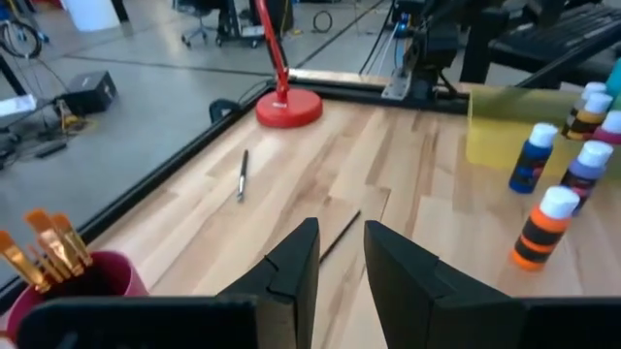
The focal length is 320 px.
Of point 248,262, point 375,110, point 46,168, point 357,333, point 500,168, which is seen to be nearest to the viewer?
point 357,333

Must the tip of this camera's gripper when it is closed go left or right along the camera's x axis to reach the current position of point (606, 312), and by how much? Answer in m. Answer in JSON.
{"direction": "right", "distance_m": 0.023}

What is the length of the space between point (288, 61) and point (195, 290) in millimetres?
3533

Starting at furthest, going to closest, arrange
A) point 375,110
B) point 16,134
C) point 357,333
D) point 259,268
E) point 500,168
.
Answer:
point 16,134 > point 375,110 > point 500,168 > point 357,333 > point 259,268

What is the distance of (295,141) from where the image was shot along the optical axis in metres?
0.607

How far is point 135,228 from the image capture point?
443 mm

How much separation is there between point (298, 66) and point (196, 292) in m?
3.336

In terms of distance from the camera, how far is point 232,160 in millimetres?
567

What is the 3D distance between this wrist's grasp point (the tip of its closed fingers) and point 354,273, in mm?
272

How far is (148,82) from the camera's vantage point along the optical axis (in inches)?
129.95

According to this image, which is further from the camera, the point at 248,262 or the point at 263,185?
the point at 263,185

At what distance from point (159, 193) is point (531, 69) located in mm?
858

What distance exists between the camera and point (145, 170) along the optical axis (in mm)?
2058

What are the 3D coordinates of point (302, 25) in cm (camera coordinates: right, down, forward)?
(-16.7, -230.3, 474.6)

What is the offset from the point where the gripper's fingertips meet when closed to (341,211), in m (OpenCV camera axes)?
(0.029, 0.030, 0.336)

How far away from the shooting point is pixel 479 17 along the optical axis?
2.679 feet

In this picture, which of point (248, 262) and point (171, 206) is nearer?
point (248, 262)

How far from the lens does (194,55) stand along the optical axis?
3.915 metres

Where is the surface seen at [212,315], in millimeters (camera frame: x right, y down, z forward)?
(-12, 16, 36)

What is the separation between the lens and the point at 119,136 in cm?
244.1

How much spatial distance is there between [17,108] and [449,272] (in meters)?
3.586

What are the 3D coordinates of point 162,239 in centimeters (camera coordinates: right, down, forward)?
(-20.4, 8.5, 42.3)

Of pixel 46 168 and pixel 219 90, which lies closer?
pixel 46 168

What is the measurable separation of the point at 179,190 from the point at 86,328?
0.506 m

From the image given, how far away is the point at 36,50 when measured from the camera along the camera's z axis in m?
2.502

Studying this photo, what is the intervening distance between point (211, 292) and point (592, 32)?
0.973 meters

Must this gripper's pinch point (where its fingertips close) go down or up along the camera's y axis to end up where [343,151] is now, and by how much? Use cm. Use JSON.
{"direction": "up", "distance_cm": 6.5}
